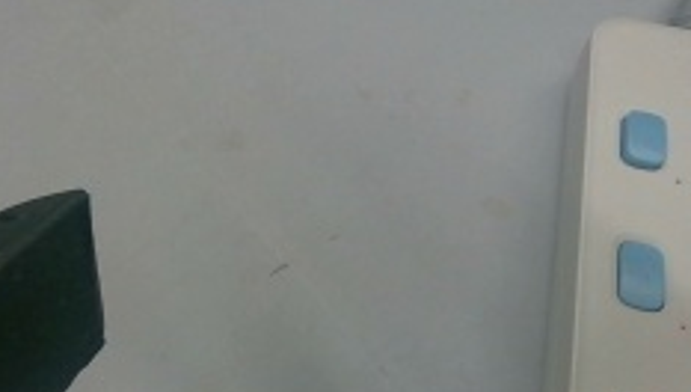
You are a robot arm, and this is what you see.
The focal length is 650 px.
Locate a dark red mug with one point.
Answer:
Not found
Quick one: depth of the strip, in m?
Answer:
0.156
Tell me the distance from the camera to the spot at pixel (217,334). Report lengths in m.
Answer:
0.185
